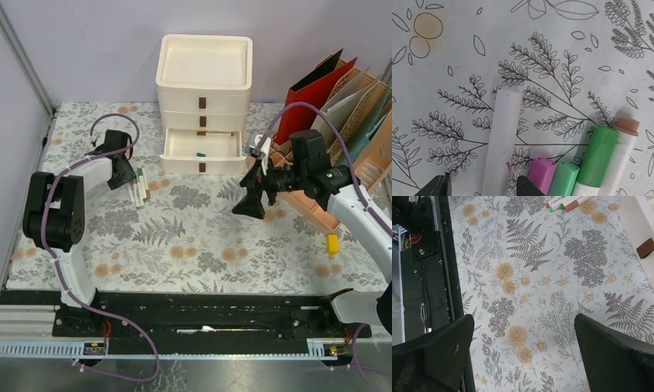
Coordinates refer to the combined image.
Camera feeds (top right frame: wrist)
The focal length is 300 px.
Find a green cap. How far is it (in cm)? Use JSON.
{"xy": [598, 156], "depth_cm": 14.7}
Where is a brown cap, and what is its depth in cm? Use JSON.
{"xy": [627, 125], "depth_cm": 14.6}
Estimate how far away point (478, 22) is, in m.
0.134
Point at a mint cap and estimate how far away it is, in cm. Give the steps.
Pixel: (563, 182)
Edge pixels: (552, 180), (573, 187)
Size in pixels = √((573 − 552)² + (187 − 180)²) = 22 px
Actual size ≈ 1.1 cm
Distance = focal length × actual size ÷ size in pixels = 300 × 1.1 ÷ 22 = 15.0 cm
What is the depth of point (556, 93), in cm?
14.7
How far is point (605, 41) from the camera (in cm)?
14.3
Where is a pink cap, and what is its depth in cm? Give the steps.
Pixel: (540, 174)
Edge pixels: (529, 170), (552, 178)
Size in pixels = √((552 − 529)² + (178 − 170)²) = 24 px
Actual size ≈ 1.2 cm
Distance = focal length × actual size ÷ size in pixels = 300 × 1.2 ÷ 24 = 15.0 cm
